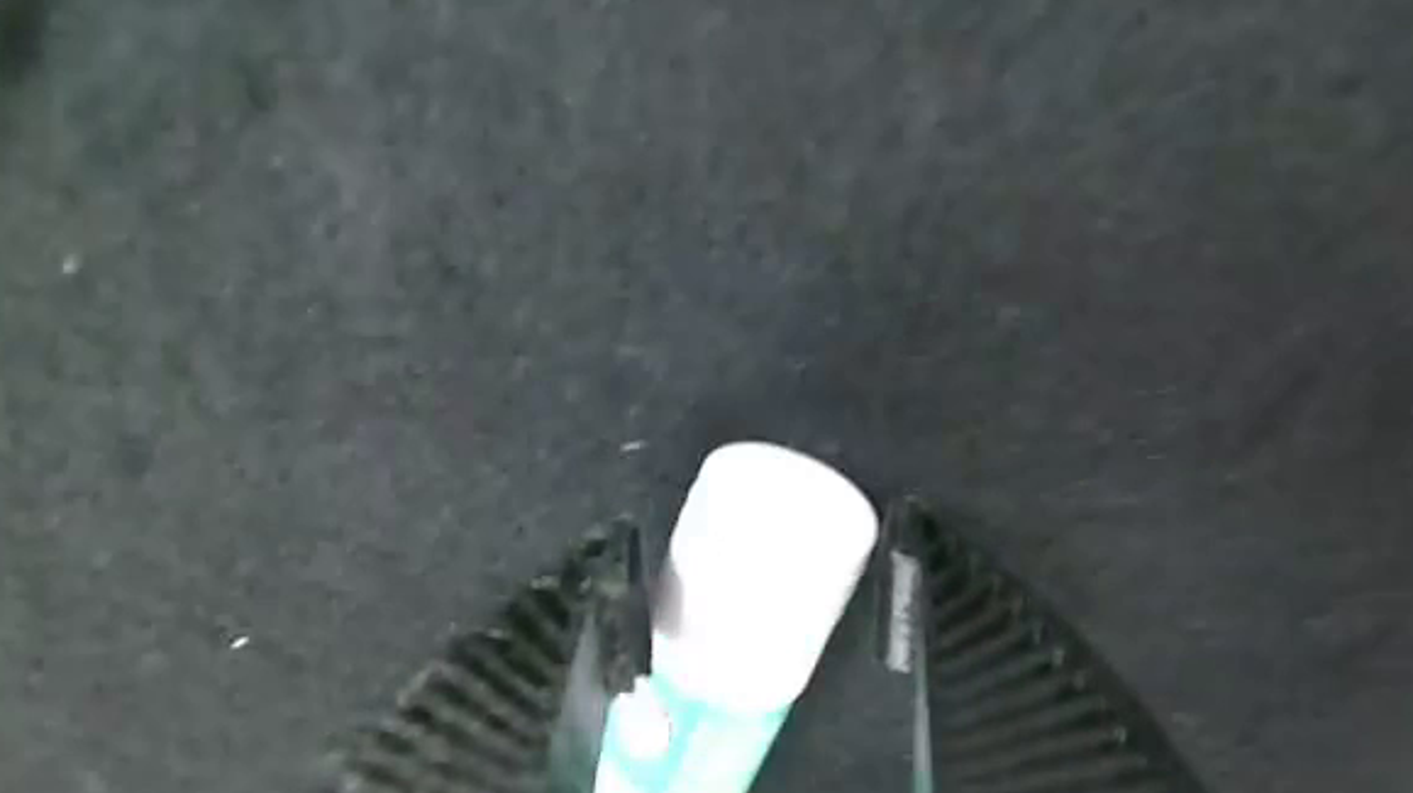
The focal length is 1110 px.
Measure the width of the white cap at pixel (772, 540) from the image. Answer in cm. Leave out the unit. Answer: 2.0
I need the length of the white cap at pixel (772, 540). Answer in cm. Leave out the unit. Answer: 3.0
please estimate depth for the white cap at pixel (772, 540)
Answer in cm. Leave out the unit. Answer: 11.9
